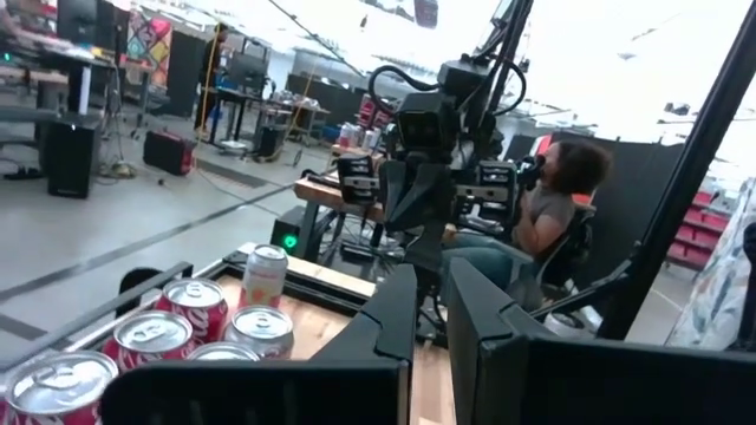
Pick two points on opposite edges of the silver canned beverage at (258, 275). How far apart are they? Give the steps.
Physical size ≈ 6.2 cm
Endpoints: (245, 273), (283, 280)
Apparent size = √((283 − 245)² + (280 − 273)²) = 39 px
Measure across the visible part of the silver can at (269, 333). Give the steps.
Physical size ≈ 6.0 cm
Endpoints: (234, 316), (292, 345)
Apparent size = √((292 − 234)² + (345 − 316)²) = 65 px
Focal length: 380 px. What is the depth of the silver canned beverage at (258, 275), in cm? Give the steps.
Depth = focal length × physical size / apparent size = 380 × 6.2 / 39 = 60.4 cm
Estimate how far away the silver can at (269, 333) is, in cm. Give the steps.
Depth = focal length × physical size / apparent size = 380 × 6.0 / 65 = 35.1 cm
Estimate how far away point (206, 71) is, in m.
5.09
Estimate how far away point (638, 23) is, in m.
3.94
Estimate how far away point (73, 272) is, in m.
2.12
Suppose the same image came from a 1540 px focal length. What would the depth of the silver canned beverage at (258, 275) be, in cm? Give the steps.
Depth = focal length × physical size / apparent size = 1540 × 6.2 / 39 = 244.8 cm
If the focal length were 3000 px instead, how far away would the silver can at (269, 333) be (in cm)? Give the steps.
Depth = focal length × physical size / apparent size = 3000 × 6.0 / 65 = 276.9 cm
